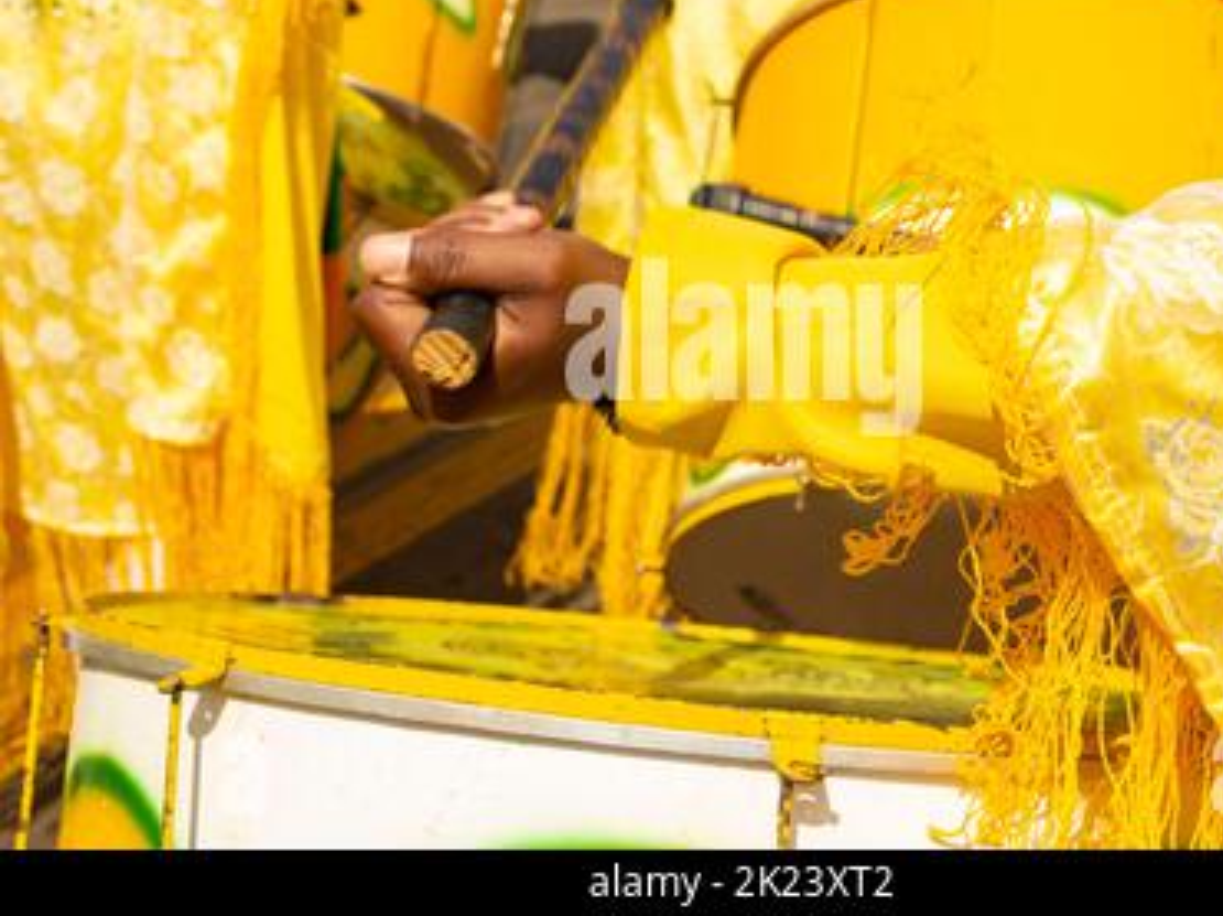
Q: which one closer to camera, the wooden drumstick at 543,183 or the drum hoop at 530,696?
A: The drum hoop.
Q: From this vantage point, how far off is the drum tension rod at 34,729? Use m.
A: Around 1.20 m.
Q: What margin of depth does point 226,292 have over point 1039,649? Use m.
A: Around 0.64 m.
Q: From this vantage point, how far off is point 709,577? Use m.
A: Around 1.50 m.
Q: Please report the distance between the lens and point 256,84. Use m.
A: Around 1.52 m.
